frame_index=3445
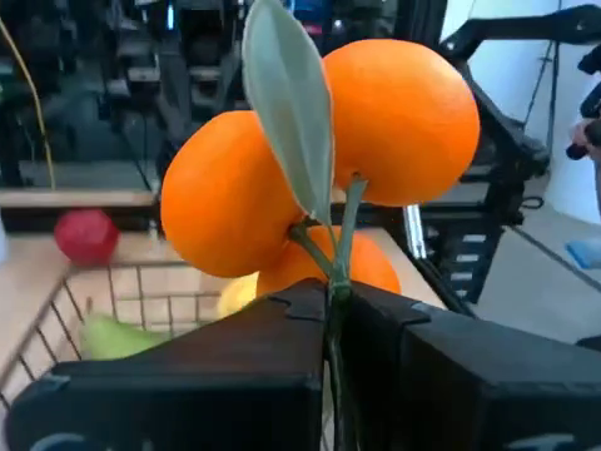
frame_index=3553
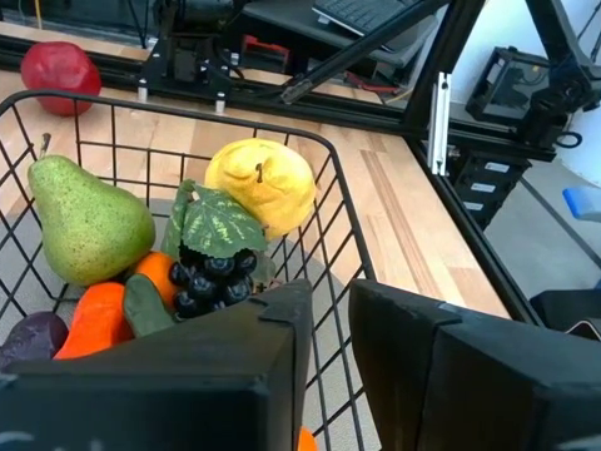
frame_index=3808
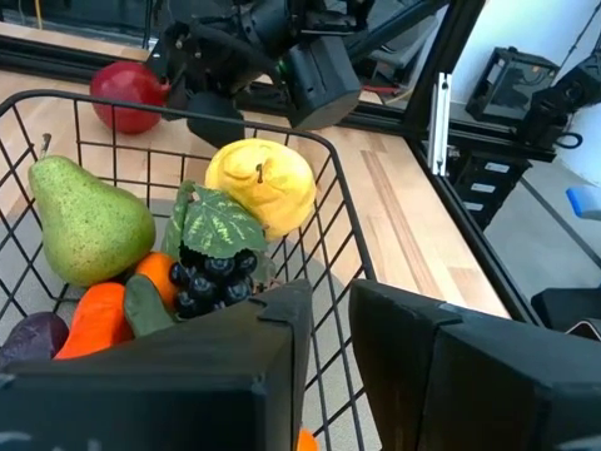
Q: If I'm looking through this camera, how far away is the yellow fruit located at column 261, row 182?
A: Around 0.260m.
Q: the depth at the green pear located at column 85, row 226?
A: Looks like 0.247m.
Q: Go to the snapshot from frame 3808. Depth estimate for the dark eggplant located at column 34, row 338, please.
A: It's 0.224m away.
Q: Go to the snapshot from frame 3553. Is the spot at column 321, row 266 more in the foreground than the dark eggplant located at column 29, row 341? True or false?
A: False
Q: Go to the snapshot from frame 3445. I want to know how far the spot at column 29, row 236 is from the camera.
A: Roughly 0.635m from the viewpoint.
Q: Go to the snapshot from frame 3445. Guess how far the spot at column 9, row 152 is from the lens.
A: Roughly 2.053m.
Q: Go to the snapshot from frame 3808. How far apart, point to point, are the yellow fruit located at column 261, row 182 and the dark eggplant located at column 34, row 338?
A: Approximately 0.159m.
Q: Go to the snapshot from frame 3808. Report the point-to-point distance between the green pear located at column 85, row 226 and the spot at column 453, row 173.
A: About 0.636m, straight-line.
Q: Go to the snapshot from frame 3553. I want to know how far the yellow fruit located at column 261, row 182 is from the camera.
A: Estimated at 0.257m.
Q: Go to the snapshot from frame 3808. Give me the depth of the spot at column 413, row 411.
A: Close to 0.065m.
